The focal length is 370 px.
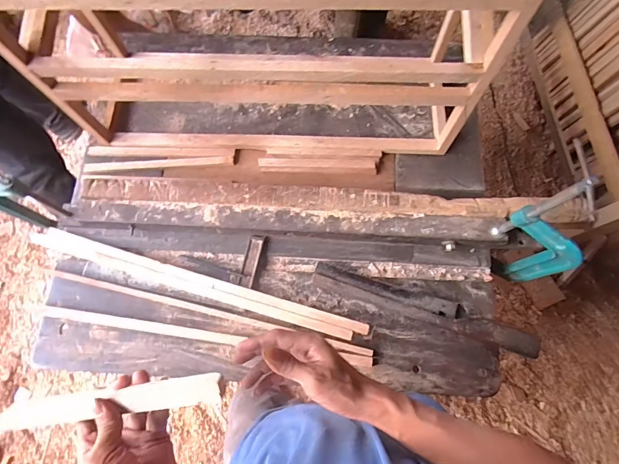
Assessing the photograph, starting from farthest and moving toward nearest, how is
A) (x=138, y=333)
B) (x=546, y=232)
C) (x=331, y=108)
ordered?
1. (x=331, y=108)
2. (x=138, y=333)
3. (x=546, y=232)

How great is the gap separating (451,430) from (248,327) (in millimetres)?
375

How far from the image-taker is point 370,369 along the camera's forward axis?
2.025 ft

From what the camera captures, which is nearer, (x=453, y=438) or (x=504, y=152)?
(x=453, y=438)

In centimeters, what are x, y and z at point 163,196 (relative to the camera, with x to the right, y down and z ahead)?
(-25.6, -6.2, 65.7)

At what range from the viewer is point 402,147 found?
0.725 metres

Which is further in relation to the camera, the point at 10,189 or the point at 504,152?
the point at 504,152

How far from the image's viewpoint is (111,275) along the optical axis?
26.33 inches

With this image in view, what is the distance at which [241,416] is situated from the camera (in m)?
0.645

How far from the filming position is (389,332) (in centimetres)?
63.6

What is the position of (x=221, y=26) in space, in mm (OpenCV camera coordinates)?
(-358, -840, 1526)

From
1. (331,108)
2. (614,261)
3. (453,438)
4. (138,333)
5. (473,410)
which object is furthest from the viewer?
(614,261)

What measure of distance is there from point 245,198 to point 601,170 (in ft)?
4.069

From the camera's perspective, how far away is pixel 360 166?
70.7 cm

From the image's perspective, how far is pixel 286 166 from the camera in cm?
70.9

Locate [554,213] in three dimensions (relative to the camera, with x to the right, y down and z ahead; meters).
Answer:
(0.419, -0.031, 0.638)

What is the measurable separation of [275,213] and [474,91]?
0.363 m

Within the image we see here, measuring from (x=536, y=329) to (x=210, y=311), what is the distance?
1147mm

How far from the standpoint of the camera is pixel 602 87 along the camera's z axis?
1318mm

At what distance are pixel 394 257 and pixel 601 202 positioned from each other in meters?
1.025

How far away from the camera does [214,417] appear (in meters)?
1.215

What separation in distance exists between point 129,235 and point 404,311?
0.513 m
